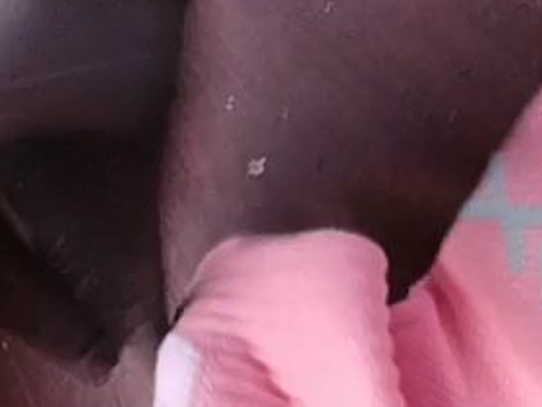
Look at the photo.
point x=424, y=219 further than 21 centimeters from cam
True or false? False.
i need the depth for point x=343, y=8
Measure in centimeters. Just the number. 17.0
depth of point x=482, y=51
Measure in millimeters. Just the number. 142
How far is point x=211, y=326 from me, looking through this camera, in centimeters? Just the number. 11.2
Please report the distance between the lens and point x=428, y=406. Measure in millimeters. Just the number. 111
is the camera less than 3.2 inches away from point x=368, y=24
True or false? False.
